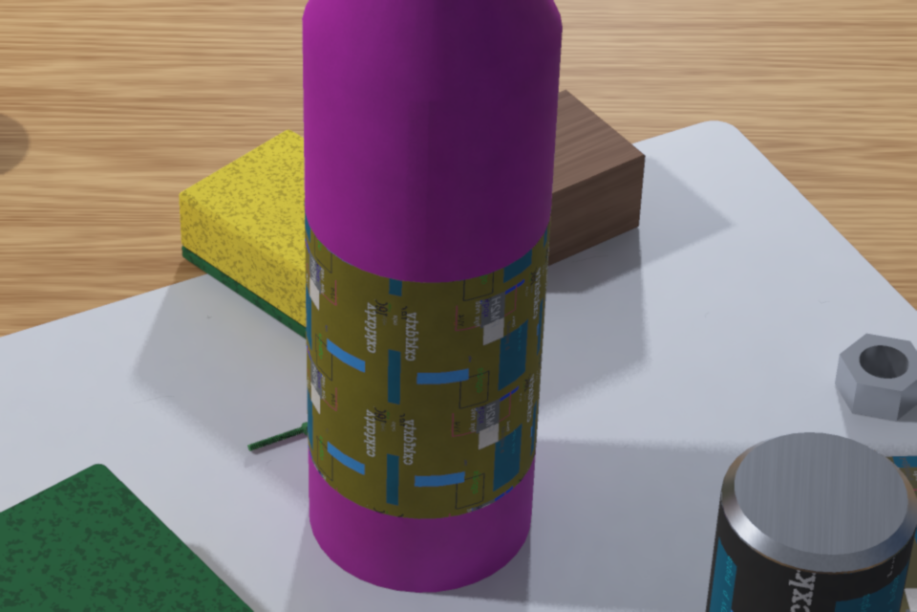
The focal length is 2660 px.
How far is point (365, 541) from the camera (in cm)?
100.6
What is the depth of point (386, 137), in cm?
87.7
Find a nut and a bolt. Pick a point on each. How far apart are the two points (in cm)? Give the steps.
Nut: pixel (875, 389), depth: about 108.8 cm
Bolt: pixel (279, 437), depth: about 107.4 cm
Offset across the image: about 24.4 cm
Depth offset = 108.8 - 107.4 = 1.4 cm
Total distance = sqrt(offset across the image^2 + depth offset^2) = sqrt(24.4^2 + 1.4^2) = 24.4 cm
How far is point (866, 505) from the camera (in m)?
0.885
